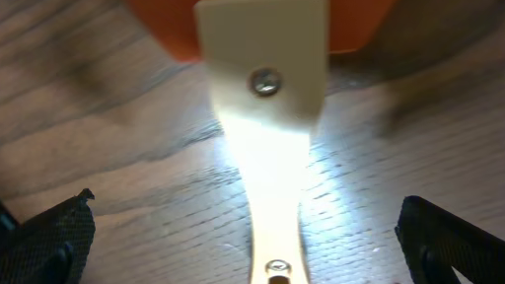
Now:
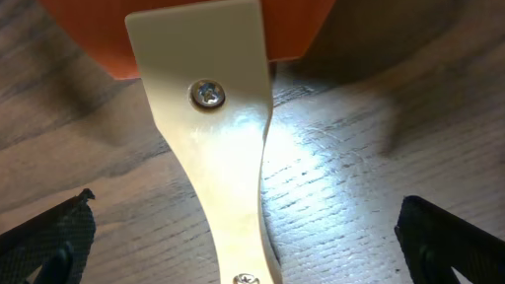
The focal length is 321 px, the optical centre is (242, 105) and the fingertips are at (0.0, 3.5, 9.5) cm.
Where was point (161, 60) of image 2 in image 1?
[226, 46]
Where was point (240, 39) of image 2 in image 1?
[304, 30]
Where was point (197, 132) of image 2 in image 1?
[251, 118]
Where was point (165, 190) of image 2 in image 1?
[202, 176]
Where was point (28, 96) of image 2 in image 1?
[78, 77]
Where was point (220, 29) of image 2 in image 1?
[286, 19]
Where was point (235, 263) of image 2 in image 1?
[269, 249]
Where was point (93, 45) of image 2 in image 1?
[157, 29]
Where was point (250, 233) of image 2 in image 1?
[288, 221]
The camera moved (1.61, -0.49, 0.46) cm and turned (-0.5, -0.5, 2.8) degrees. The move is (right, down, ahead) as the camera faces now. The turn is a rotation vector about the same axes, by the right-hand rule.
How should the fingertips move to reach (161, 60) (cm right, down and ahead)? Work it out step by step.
Same point in image 1: (226, 46)
Lens distortion: small
Corrected for the turn = (226, 46) rotated by (0.5, 0.5, -2.8) degrees = (226, 44)
Shift in x = 226 - 161 = 65 px
Pixels from centre = 226 - 242 = -16 px
Depth = (focal length × move right - pixels from centre × move ahead) / shift = (321 × 1.61 - (-16) × 0.46) / 65 = (516.81 - (-7.36)) / 65 = 524.17 / 65 = 8.1 cm
Right of the camera = (x - centre x) × depth / focal length = (161 - 242) × 8.1 / 321 = -2.0 cm
Down from the camera = (y - centre y) × depth / focal length = (60 - 105) × 8.1 / 321 = -1.1 cm
From the fingertips = (right, down, depth) - fingertips = (-2.0, -1.1, 8.1) - (0.0, 3.5, 9.5) = (-2.0, -4.6, -1.4) cm
Is that point where the fingertips would close? no
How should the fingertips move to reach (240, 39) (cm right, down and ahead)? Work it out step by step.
Same point in image 1: (304, 30)
Lens distortion: small
Corrected for the turn = (304, 30) rotated by (0.5, 0.5, -2.8) degrees = (303, 24)
Shift in x = 303 - 240 = 63 px
Pixels from centre = 303 - 242 = 61 px
Depth = (focal length × move right - pixels from centre × move ahead) / shift = (321 × 1.61 - 61 × 0.46) / 63 = (516.81 - 28.06) / 63 = 488.75 / 63 = 7.8 cm
Right of the camera = (x - centre x) × depth / focal length = (240 - 242) × 7.8 / 321 = 0.0 cm
Down from the camera = (y - centre y) × depth / focal length = (39 - 105) × 7.8 / 321 = -1.6 cm
From the fingertips = (right, down, depth) - fingertips = (0.0, -1.6, 7.8) - (0.0, 3.5, 9.5) = (0.0, -5.1, -1.7) cm
Is that point where the fingertips would close? no
